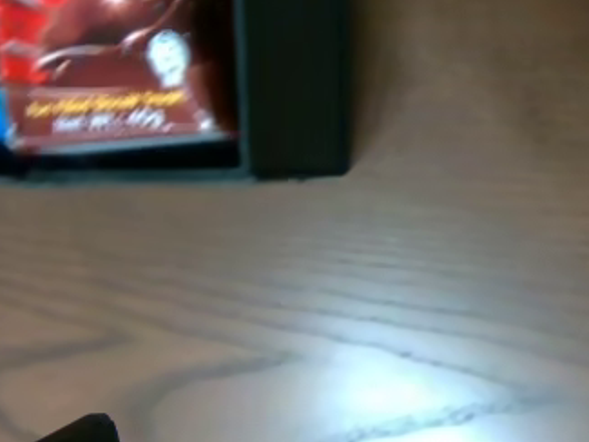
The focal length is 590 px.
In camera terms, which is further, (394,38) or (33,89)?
(394,38)

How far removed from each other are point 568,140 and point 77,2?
0.160m

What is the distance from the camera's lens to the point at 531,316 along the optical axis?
0.212 meters

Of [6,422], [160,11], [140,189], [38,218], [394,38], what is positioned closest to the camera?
[160,11]

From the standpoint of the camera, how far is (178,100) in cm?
15.8

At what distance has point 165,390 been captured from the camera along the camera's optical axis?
0.930ft

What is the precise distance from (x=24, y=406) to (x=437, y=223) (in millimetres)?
231

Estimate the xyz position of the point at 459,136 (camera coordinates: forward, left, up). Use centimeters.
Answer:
(21.7, -6.3, 3.2)

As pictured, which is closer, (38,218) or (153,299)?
(153,299)

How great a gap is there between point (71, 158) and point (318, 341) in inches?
4.79

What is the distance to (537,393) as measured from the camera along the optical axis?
21.4 cm

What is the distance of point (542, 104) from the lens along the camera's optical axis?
0.667 ft

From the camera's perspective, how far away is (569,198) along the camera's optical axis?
202mm

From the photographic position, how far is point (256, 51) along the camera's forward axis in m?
0.161

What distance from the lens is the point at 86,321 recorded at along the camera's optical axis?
0.975 feet

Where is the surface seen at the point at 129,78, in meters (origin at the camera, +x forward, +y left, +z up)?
(0.162, 0.041, 0.036)

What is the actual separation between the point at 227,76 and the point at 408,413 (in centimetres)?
15.3

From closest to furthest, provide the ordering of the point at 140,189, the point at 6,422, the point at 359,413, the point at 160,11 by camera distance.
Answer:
the point at 160,11, the point at 359,413, the point at 140,189, the point at 6,422

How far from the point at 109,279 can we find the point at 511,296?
0.597ft

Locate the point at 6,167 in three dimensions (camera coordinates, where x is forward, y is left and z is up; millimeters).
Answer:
(221, 96, 18)

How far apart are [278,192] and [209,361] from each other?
0.084 m

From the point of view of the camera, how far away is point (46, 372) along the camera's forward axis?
31.0cm
